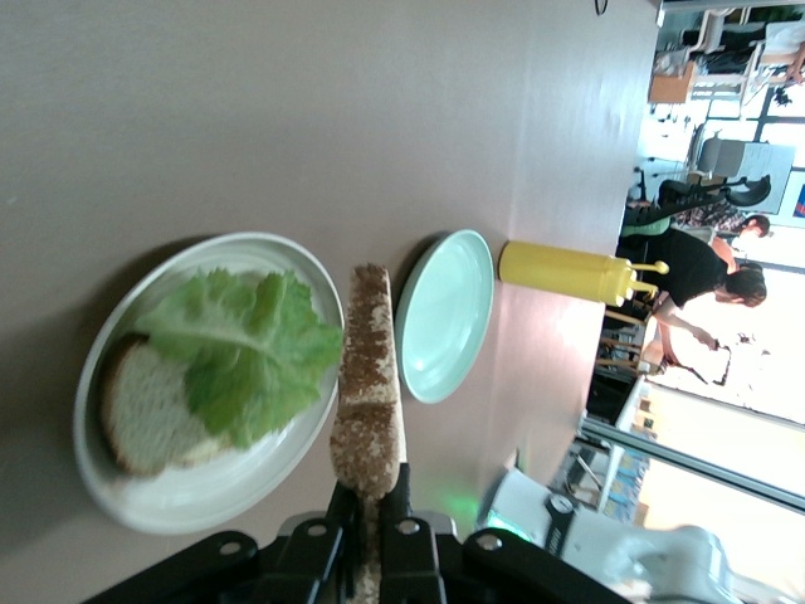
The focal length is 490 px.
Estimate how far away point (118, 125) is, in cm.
25.0
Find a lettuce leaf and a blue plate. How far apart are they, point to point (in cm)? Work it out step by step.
Lettuce leaf: pixel (258, 349), depth ≈ 30.4 cm
Blue plate: pixel (445, 301), depth ≈ 58.5 cm
Gap in the image plane ≈ 14.3 cm
Depth gap = 58.5 - 30.4 = 28.1 cm
Straight-line distance = √(gap in the image plane² + depth gap²) = √(14.3² + 28.1²) = 31.5 cm
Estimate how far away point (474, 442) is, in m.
0.79
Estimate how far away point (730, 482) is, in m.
1.35
